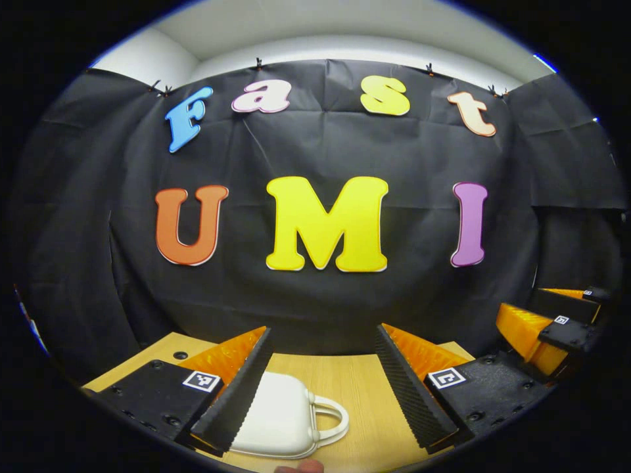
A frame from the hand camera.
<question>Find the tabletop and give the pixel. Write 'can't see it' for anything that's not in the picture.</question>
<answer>[180, 355]</answer>
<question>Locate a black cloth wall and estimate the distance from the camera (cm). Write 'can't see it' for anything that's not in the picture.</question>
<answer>[328, 309], 53.7cm</answer>
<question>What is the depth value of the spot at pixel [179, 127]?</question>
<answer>About 56.1cm</answer>
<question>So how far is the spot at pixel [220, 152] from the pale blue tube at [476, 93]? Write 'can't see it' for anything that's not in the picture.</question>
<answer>can't see it</answer>
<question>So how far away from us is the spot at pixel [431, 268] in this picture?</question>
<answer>About 51.9cm</answer>
